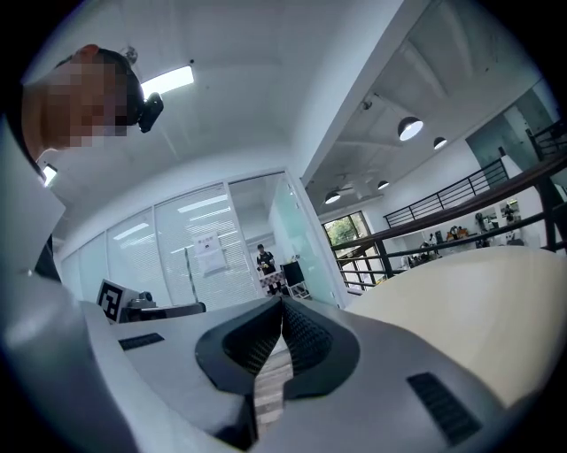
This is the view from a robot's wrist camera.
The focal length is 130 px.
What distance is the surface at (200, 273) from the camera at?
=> Maybe 53.7 in.
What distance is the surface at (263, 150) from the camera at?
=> Maybe 77.2 in.
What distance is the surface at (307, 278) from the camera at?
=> Maybe 92.6 in.
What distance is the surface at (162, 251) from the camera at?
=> Maybe 51.1 in.
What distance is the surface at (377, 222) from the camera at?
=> Maybe 227.1 in.
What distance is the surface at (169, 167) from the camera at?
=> Maybe 62.0 in.
